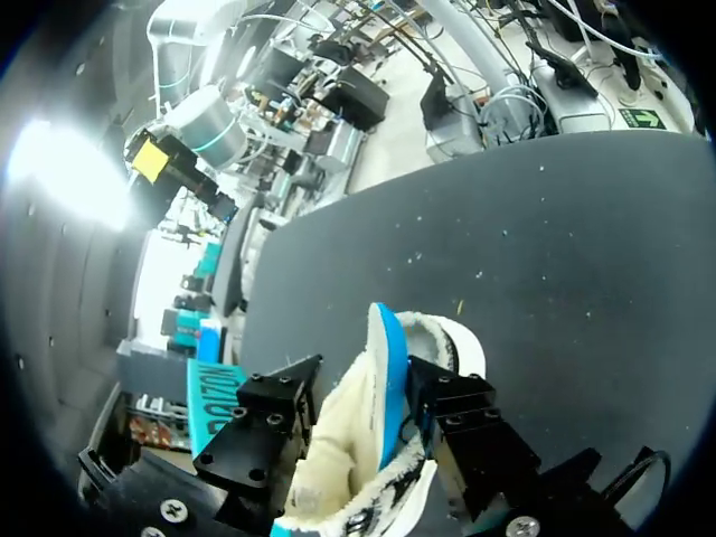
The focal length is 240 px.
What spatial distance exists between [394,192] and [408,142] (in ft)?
4.893

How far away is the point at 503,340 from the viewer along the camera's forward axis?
0.136 meters

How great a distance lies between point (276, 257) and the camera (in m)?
0.513

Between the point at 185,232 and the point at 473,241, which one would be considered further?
the point at 185,232

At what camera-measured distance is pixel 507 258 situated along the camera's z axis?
0.485 feet

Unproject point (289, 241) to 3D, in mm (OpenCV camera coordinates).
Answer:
(-168, -76, 476)

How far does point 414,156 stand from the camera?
1375 mm

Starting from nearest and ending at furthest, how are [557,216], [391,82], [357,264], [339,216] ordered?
[557,216], [357,264], [339,216], [391,82]

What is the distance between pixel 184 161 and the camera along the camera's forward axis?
0.592 ft

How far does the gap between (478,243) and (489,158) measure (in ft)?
0.275

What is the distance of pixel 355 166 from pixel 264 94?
4.194 feet

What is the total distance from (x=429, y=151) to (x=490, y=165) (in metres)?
0.825

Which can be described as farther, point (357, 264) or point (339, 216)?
point (339, 216)

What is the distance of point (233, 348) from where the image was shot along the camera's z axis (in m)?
1.187

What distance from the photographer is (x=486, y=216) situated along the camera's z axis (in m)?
0.167

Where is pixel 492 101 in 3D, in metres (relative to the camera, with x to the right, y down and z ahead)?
(0.425, -0.604, 0.557)

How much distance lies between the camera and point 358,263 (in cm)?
27.5

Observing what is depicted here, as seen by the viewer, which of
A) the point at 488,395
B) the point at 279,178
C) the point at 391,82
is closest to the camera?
the point at 488,395

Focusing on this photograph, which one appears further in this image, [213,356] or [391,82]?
[391,82]

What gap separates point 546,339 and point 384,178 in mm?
1604

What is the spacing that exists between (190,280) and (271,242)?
5.113 metres

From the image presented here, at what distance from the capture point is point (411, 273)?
0.213m

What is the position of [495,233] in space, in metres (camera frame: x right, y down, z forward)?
(0.095, -0.033, 0.159)
